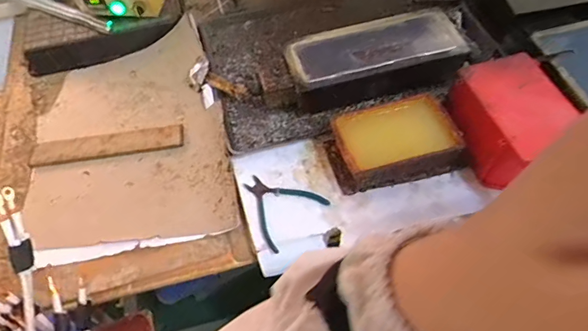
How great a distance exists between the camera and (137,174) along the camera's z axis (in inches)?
31.72

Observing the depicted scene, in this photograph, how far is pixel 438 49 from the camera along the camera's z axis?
0.810 m

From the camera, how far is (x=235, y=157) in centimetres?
77.8

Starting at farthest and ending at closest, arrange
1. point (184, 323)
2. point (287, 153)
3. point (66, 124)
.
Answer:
point (184, 323) → point (66, 124) → point (287, 153)

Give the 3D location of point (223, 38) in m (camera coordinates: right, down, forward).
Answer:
(-0.166, -0.297, 0.976)

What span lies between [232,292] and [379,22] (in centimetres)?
104.1

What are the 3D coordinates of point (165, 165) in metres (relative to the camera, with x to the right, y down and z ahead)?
(-0.250, -0.001, 0.812)

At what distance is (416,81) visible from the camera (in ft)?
2.711

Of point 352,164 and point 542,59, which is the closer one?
point 352,164

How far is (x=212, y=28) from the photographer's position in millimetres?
988

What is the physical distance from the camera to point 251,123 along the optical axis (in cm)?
82.6

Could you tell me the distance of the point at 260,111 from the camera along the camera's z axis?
2.763 ft

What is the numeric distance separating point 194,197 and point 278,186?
6.31 inches

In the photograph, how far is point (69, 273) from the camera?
2.308 ft

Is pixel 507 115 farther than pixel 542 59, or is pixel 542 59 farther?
pixel 542 59

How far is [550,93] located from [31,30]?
1.083 metres

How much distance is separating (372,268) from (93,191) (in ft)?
2.509

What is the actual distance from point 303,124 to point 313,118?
0.093 feet

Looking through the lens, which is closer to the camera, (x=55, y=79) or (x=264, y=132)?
(x=264, y=132)

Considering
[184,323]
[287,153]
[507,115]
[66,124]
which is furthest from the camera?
[184,323]

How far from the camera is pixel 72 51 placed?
94.3 centimetres

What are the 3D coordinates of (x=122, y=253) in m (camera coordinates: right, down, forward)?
(-0.295, 0.151, 0.720)

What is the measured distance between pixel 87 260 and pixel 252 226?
0.288m
